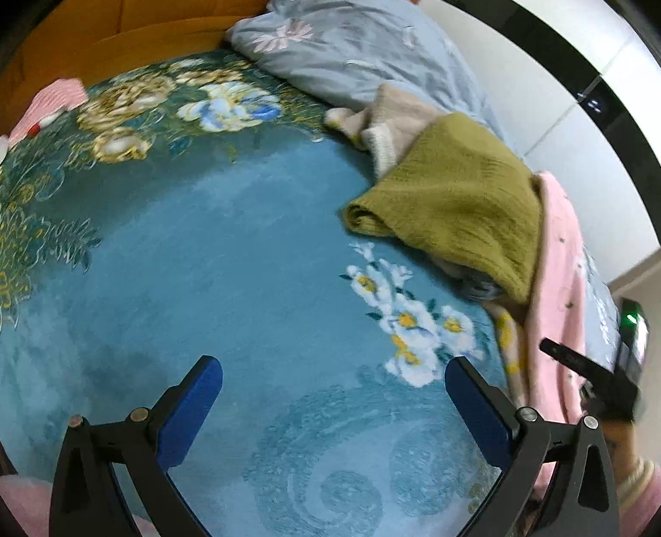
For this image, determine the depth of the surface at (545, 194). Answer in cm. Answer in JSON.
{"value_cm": 28}
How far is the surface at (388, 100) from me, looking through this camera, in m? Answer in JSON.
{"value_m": 0.37}
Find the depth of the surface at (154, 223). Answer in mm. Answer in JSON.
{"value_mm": 248}
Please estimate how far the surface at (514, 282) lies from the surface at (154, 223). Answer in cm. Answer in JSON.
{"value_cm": 46}
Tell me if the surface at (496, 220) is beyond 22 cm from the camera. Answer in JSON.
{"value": true}
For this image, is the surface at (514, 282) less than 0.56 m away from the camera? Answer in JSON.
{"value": true}
